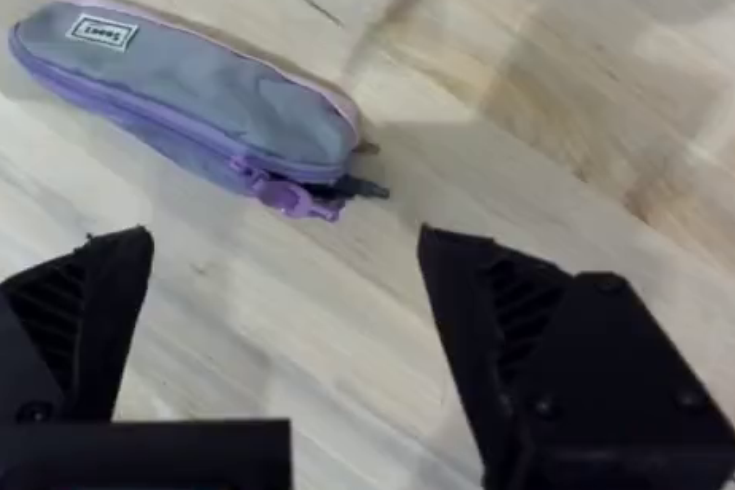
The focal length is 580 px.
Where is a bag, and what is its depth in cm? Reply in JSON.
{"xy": [188, 86], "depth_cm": 33.2}
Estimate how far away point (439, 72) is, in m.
0.353
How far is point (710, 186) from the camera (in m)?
0.332
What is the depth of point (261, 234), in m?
0.421
